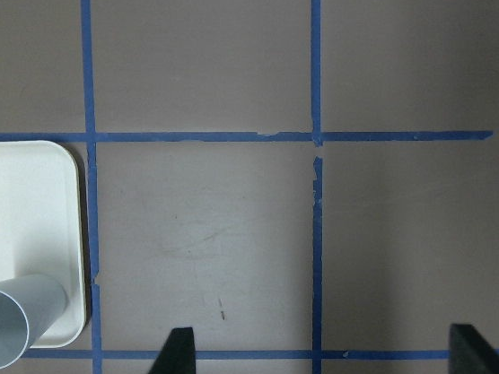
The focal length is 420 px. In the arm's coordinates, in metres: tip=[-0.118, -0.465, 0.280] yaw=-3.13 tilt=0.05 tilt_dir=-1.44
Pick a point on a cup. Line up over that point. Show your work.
Cup: at (31, 300)
Spot straight below the gripper: (300, 222)
Gap right in the picture ≈ -0.255 m
Gap up in the picture ≈ -0.063 m
Picture right, in the arm's axes = (cos(yaw), sin(yaw)) = (cos(-3.13), sin(-3.13)) = (-1.000, -0.012)
Picture up, in the arm's axes = (-sin(yaw), cos(yaw)) = (0.012, -1.000)
Move = gap right · picture right + gap up · picture up = -0.255 · (-1.000, -0.012) + (-0.063) · (0.012, -1.000) = (0.254, 0.066) m
Goal = tip + move = (-0.118, -0.465) + (0.254, 0.066) = (0.136, -0.399) m
Distance to move = √(0.254² + 0.066²) = 0.262 m
Already lined up (within 0.02 m)? 0.262 ≥ 0.02, so no
